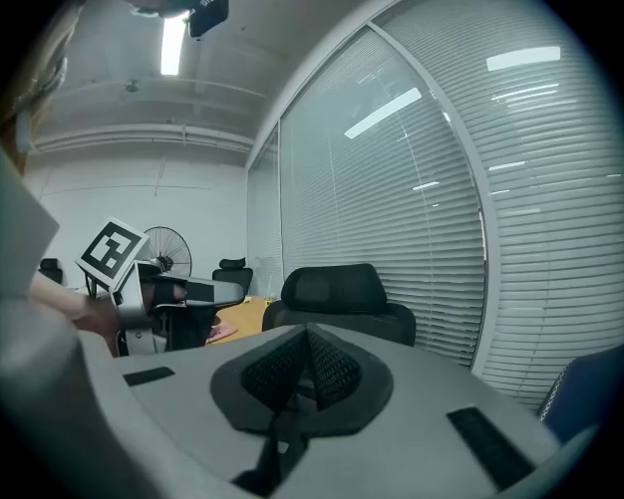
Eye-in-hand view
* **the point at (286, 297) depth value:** 536 mm
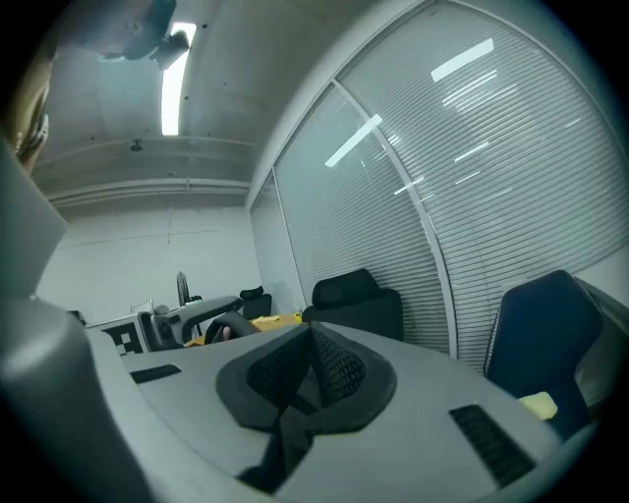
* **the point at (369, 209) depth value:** 782 mm
